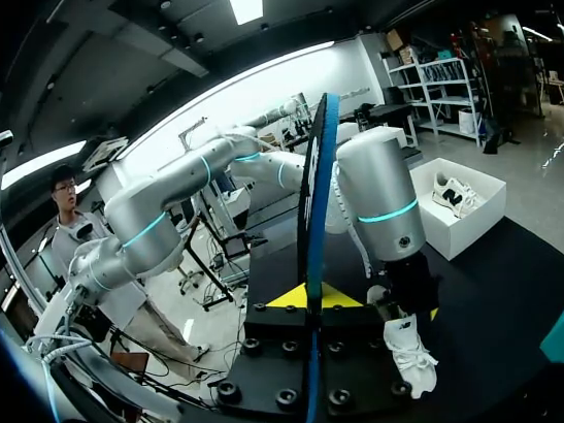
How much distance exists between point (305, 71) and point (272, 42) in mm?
1008

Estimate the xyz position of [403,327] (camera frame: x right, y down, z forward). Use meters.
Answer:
(0.208, 0.213, 0.303)

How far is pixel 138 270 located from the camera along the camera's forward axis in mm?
351

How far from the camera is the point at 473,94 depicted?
72.81 inches

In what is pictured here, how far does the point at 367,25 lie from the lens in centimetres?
319.8

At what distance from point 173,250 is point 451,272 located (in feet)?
2.269

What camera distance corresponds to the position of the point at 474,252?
1.466ft

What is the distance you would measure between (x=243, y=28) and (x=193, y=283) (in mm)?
4450

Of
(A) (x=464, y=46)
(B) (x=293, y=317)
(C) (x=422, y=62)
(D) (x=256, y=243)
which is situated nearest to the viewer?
(B) (x=293, y=317)

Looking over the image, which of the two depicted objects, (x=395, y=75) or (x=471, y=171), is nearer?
(x=471, y=171)

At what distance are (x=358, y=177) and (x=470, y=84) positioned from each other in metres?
3.445

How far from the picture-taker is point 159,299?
2.672 meters

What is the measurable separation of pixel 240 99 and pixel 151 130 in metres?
2.271

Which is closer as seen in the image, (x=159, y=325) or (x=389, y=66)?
(x=159, y=325)

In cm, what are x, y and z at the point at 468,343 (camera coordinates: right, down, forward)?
(39.4, 30.5, 27.5)

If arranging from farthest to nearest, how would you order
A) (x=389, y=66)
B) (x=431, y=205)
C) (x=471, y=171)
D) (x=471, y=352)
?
(x=389, y=66)
(x=431, y=205)
(x=471, y=171)
(x=471, y=352)

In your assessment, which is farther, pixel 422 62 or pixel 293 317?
pixel 422 62

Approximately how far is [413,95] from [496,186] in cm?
446.4

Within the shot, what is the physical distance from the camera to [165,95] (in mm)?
3945

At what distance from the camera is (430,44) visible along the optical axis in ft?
6.264

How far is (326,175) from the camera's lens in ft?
0.278

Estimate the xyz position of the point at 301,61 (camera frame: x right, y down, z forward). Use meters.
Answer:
(0.300, -3.207, 3.830)

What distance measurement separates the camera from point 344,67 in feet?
12.555
